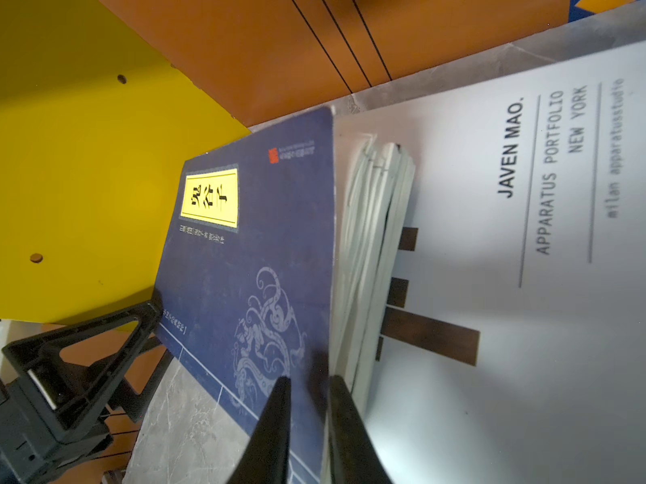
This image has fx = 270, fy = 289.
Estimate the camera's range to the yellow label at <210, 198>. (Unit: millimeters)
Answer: 175 mm
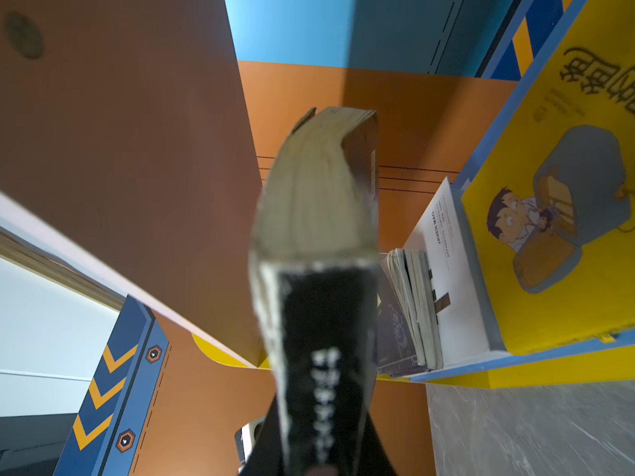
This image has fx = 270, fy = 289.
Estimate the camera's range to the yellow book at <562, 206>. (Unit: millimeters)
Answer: 165 mm
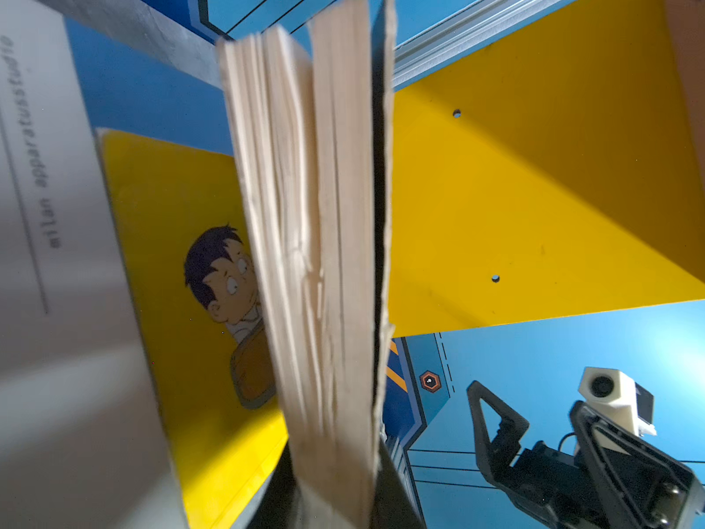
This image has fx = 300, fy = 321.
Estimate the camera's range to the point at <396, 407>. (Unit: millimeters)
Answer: 704 mm
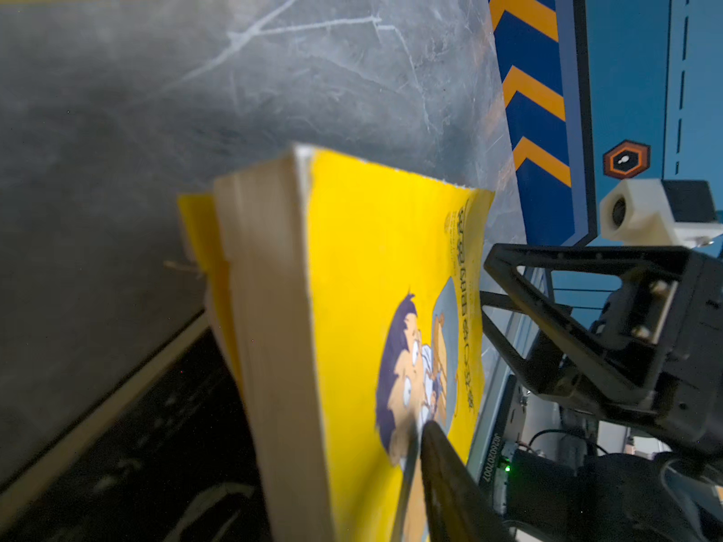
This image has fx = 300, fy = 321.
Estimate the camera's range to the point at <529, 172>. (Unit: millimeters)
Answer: 421 mm
